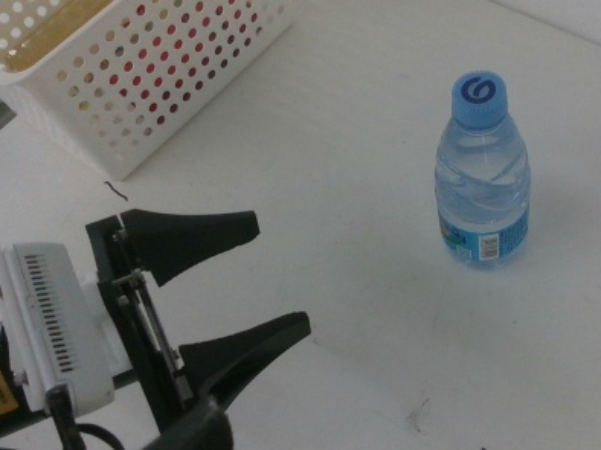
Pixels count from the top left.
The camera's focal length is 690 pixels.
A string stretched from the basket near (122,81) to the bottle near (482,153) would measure 30.5 centimetres.
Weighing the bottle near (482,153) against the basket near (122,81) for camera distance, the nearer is the bottle.
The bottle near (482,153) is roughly 6.0 centimetres across.
